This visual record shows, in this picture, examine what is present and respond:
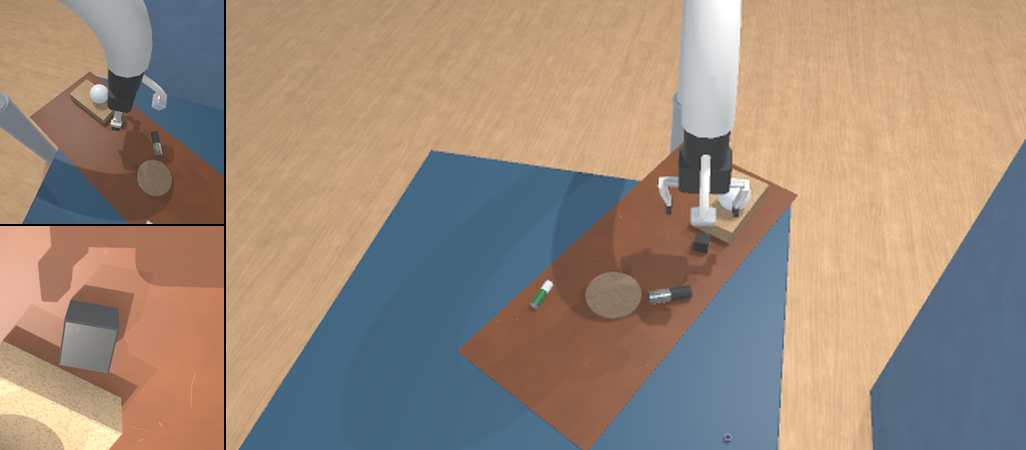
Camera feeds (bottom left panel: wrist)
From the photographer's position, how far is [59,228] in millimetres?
148

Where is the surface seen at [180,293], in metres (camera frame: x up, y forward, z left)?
(0.023, 0.164, -0.035)

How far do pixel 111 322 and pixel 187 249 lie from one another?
50mm

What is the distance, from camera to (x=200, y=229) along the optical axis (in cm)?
14.9

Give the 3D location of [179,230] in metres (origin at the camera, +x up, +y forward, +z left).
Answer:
(0.050, 0.149, -0.031)

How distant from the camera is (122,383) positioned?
0.627 ft

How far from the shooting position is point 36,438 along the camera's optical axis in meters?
0.170

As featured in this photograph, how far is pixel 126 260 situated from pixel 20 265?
0.053m

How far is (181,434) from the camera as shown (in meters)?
0.211

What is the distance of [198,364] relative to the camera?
18.5 cm

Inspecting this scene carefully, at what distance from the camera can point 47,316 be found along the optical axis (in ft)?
0.558

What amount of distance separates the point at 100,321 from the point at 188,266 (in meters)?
0.052

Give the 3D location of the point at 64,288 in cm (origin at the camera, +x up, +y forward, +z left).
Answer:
(2.6, 16.2, 2.4)

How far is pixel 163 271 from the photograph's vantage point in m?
0.159

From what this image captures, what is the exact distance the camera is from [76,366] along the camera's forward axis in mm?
155
